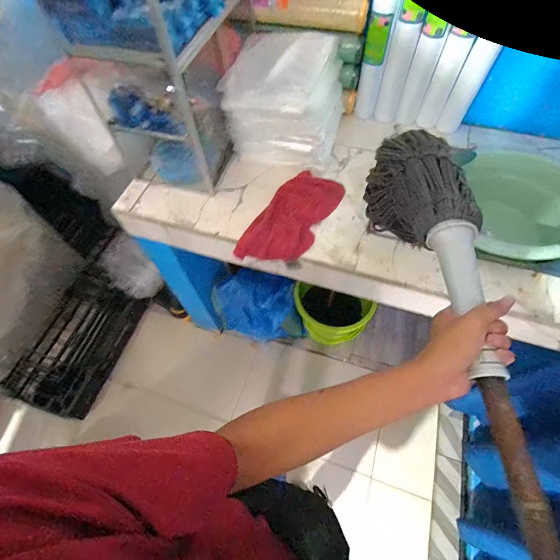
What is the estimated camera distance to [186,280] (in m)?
1.276

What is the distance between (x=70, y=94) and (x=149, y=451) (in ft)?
2.746

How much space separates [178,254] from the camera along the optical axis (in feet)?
3.796

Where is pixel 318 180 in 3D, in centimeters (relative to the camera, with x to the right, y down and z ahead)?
(9.8, -25.6, 81.0)

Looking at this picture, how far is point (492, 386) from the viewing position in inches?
12.73

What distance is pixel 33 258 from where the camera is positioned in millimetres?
1108

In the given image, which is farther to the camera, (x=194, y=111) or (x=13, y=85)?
(x=13, y=85)

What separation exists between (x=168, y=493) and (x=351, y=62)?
0.971 meters

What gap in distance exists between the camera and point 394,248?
0.721 metres

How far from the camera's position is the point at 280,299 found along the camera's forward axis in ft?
3.866

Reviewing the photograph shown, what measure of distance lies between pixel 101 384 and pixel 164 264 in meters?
0.631

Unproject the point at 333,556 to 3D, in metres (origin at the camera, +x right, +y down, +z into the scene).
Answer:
(0.072, 0.374, 0.425)

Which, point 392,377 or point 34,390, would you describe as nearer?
point 392,377

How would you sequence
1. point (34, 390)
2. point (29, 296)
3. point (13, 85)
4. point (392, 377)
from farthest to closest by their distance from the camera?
point (34, 390) → point (29, 296) → point (13, 85) → point (392, 377)

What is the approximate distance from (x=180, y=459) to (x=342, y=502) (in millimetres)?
1162

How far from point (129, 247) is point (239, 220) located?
0.768 metres

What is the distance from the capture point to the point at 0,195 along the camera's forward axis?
3.244 feet

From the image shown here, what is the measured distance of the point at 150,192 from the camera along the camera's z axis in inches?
32.82

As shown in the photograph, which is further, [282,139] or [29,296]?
[29,296]

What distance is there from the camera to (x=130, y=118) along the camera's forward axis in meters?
0.704

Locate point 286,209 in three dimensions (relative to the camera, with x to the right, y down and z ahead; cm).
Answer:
(1.5, -17.0, 75.5)

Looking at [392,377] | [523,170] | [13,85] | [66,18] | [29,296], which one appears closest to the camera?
[392,377]

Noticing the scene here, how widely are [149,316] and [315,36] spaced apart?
1.228m
